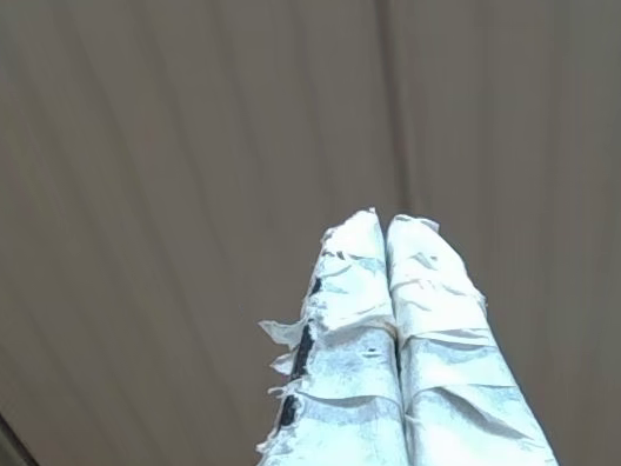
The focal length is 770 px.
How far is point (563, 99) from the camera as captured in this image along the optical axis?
1.633 ft

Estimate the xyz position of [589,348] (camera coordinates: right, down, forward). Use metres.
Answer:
(0.249, 0.103, 0.666)

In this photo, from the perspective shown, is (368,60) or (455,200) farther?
(455,200)

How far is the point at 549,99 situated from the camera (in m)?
0.498

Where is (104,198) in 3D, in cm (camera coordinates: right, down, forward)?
(-14.6, -2.4, 55.0)

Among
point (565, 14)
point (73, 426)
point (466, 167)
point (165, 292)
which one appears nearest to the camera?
point (565, 14)

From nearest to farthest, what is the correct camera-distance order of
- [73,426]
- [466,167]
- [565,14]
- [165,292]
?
1. [565,14]
2. [466,167]
3. [165,292]
4. [73,426]

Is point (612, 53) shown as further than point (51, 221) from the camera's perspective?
No

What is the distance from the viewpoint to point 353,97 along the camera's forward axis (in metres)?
0.497

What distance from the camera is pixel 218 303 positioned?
0.626 metres

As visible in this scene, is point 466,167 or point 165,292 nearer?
point 466,167

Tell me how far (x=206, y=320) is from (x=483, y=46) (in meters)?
0.317

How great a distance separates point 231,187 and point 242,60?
101 mm

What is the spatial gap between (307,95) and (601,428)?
479 mm

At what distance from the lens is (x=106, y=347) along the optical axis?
2.170 feet

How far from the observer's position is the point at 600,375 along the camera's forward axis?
27.18 inches

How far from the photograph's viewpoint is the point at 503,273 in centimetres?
60.5

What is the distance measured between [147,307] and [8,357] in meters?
0.144

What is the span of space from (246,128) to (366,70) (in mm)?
89

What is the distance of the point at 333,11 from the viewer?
0.459 m

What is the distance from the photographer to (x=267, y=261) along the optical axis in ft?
1.953

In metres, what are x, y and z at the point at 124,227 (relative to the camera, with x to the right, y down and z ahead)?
(-0.137, -0.003, 0.569)

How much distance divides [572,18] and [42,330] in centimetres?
47.2
